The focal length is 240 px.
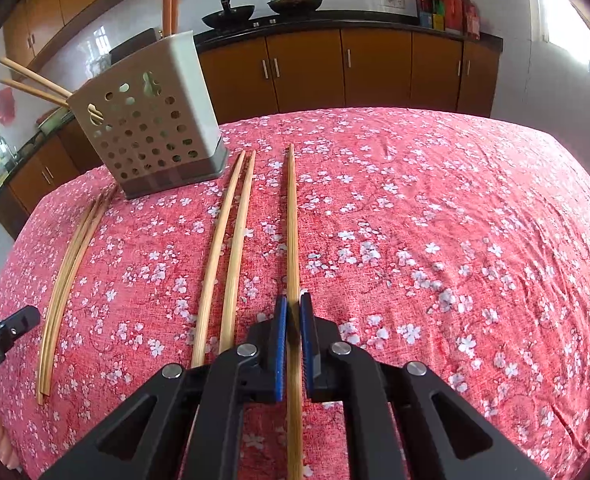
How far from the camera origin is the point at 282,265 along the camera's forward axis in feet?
0.497

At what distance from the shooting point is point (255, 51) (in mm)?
945

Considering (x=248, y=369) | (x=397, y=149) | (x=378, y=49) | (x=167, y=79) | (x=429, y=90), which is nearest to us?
(x=248, y=369)

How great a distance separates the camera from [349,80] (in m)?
1.103

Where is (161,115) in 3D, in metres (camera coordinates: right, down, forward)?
(-0.115, -0.107, 0.167)

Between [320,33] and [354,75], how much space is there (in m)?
0.306

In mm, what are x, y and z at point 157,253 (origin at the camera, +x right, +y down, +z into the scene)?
(-110, 11, 172)

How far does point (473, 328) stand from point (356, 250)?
0.090 m

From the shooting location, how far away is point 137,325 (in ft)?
0.434

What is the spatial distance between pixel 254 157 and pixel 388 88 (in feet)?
4.356

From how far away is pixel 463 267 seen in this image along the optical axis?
0.429 ft

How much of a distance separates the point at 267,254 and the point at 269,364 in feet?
0.311

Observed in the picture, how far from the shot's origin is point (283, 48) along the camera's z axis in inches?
37.26

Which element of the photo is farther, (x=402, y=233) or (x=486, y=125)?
(x=486, y=125)

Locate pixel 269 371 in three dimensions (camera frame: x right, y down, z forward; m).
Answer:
(-0.008, 0.040, 0.066)

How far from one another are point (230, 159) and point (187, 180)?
5.2cm

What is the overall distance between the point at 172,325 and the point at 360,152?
0.219m

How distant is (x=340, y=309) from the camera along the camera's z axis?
0.128 m

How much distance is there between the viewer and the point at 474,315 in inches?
4.31

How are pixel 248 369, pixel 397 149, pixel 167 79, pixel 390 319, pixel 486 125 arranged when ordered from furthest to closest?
pixel 486 125
pixel 397 149
pixel 167 79
pixel 390 319
pixel 248 369

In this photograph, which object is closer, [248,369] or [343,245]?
[248,369]

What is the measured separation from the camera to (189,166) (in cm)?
21.3

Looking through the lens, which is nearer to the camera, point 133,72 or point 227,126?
point 133,72
